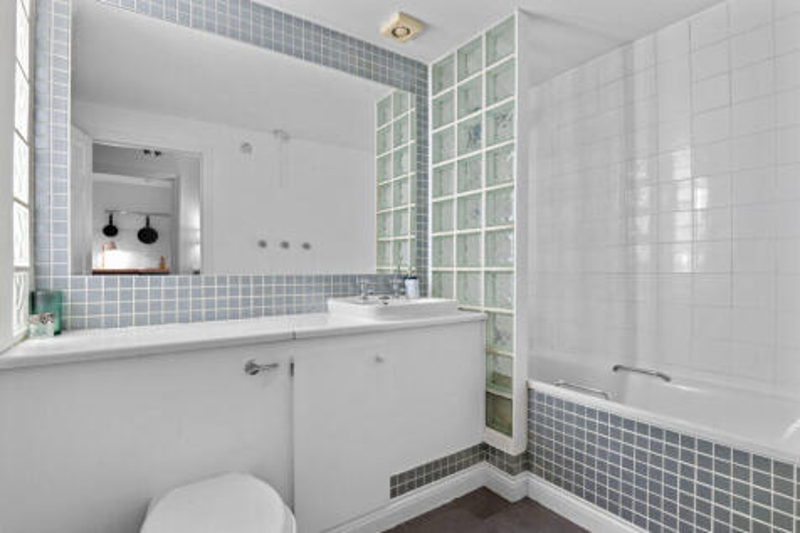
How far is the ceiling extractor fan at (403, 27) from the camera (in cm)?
189.0
